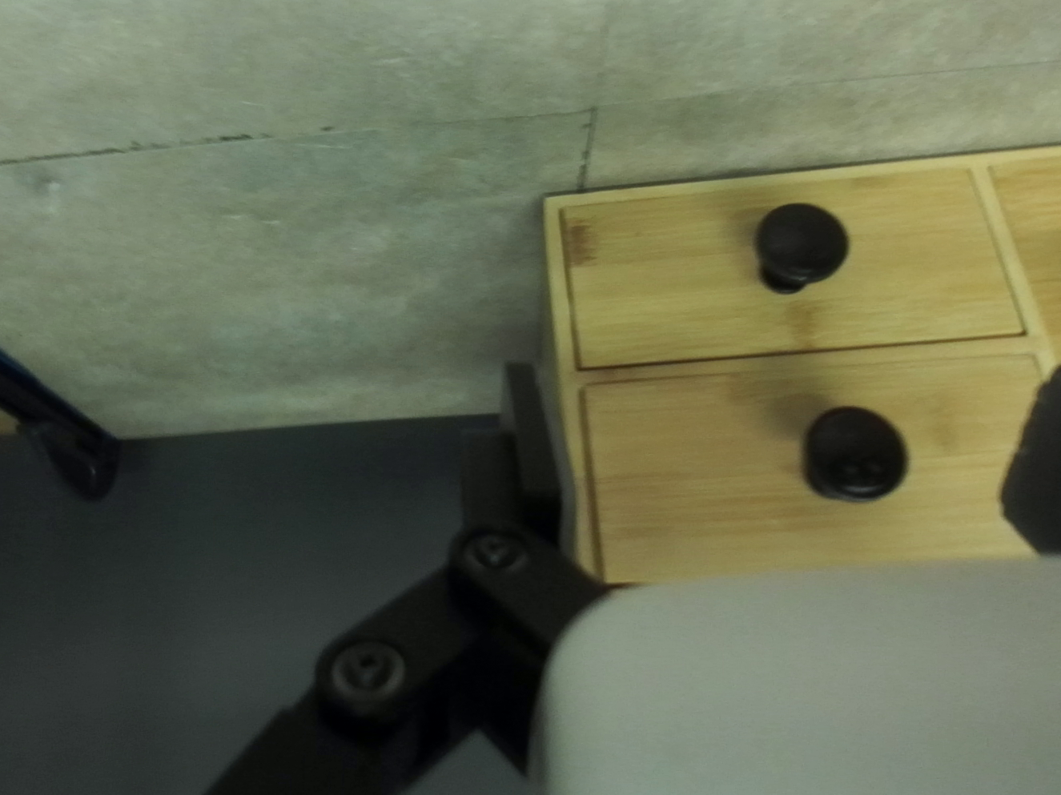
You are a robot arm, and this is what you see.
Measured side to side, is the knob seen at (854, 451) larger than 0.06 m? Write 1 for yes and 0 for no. 0
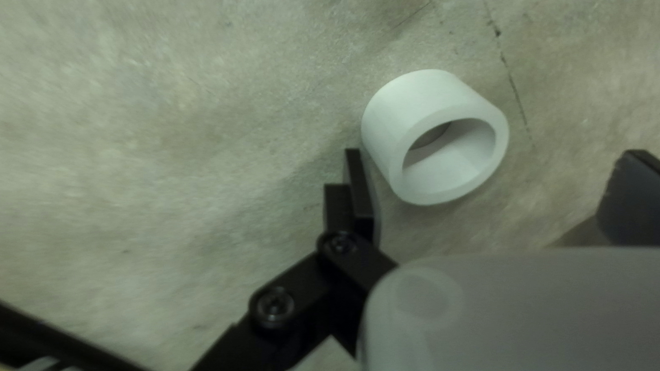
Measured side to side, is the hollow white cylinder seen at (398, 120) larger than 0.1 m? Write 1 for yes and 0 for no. 0
